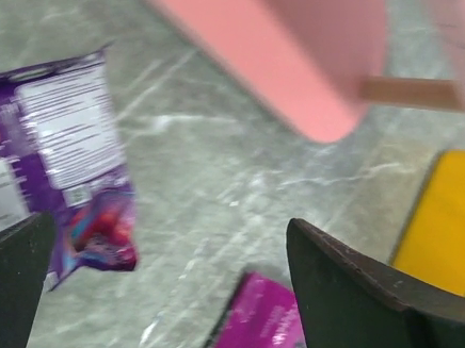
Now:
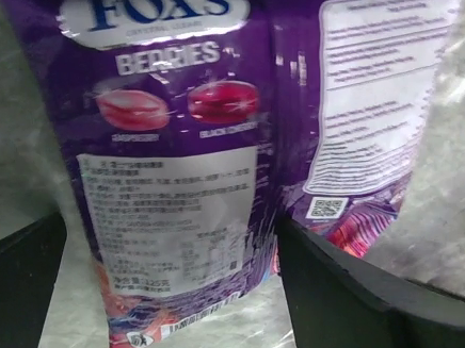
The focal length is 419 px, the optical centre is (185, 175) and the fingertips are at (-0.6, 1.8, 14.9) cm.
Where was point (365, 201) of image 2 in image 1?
[98, 185]
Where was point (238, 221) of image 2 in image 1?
[17, 208]
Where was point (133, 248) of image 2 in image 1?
out of view
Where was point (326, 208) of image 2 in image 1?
[73, 192]
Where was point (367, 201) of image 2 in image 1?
[100, 185]
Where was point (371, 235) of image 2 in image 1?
[130, 214]
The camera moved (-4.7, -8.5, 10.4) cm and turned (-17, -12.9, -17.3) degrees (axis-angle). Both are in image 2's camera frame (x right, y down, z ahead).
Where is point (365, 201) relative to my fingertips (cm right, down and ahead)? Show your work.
In image 1: (98, 185)
Lens distortion: small
Without the rotation = (98, 185) rotated by (17, 12.9, 17.3) degrees = (211, 47)
Parallax in x = 211 − 365 = -154 px
Pixels from centre = 211 − 185 = 26 px
Depth = (focal length × move right − pixels from centre × move ahead) ÷ parallax = (419 × (-4.7) − 26 × 10.4) ÷ (-154) = (-1969.3 − 270.4) ÷ (-154) = -2239.7 ÷ (-154) = 14.5 cm
Right of the camera = (x − centre x) × depth ÷ focal length = (365 − 185) × 14.5 ÷ 419 = 6.2 cm
Down from the camera = (y − centre y) × depth ÷ focal length = (201 − 175) × 14.5 ÷ 419 = 0.9 cm
From the fingertips = (right, down, depth) − fingertips = (6.2, 0.9, 14.5) − (-0.6, 1.8, 14.9) = (6.8, -0.9, -0.4) cm
Is that point where the fingertips would close? no
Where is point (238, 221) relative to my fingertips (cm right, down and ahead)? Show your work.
In image 1: (17, 208)
Lens distortion: small
Without the rotation = (17, 208) rotated by (17, 12.9, 17.3) degrees = (131, 48)
Parallax in y = 48 − 221 = -173 px
Pixels from centre = 48 − 175 = -127 px
Depth = (focal length × move down − pixels from centre × move ahead) ÷ parallax = (419 × (-8.5) − (-127) × 10.4) ÷ (-173) = (-3561.5 − (-1320.8)) ÷ (-173) = -2240.7 ÷ (-173) = 13.0 cm
Right of the camera = (x − centre x) × depth ÷ focal length = (238 − 185) × 13.0 ÷ 419 = 1.6 cm
Down from the camera = (y − centre y) × depth ÷ focal length = (221 − 175) × 13.0 ÷ 419 = 1.4 cm
From the fingertips = (right, down, depth) − fingertips = (1.6, 1.4, 13.0) − (-0.6, 1.8, 14.9) = (2.2, -0.4, -1.9) cm
Is that point where the fingertips would close? maybe
